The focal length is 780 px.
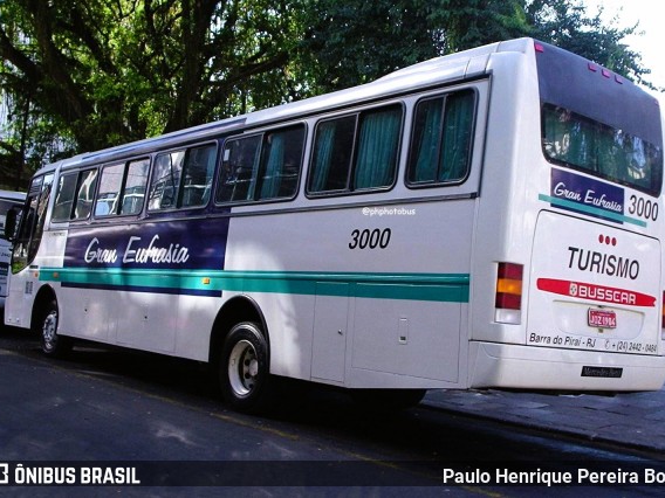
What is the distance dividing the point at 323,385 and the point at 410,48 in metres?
8.74

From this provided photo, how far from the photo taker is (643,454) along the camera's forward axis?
7.72 metres

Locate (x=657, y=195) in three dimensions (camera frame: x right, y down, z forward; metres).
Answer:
(3.10, -0.51, 7.46)

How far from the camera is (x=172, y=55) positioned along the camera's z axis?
1987 cm

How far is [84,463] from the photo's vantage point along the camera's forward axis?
5.96 meters

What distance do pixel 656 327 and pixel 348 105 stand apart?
11.8 ft

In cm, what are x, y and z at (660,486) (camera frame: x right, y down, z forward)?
(267, 194, 637)

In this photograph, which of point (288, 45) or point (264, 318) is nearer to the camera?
point (264, 318)

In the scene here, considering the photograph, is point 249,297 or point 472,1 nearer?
point 249,297

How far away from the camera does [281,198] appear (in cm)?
832

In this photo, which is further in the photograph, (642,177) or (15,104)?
(15,104)

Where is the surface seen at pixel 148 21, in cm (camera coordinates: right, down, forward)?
(-463, -572, 1972)

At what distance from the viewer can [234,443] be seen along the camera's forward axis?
6904 millimetres

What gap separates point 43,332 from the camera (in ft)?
42.9

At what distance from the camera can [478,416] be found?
367 inches

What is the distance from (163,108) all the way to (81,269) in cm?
750

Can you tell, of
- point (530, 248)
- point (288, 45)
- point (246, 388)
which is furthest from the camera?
point (288, 45)

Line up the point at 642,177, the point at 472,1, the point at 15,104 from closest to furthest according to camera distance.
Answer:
the point at 642,177, the point at 472,1, the point at 15,104

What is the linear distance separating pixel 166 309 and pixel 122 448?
3509 mm

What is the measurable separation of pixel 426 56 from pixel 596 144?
8.25 meters

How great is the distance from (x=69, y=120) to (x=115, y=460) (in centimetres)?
1565

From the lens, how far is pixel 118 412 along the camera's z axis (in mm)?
8091

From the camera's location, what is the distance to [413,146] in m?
6.89
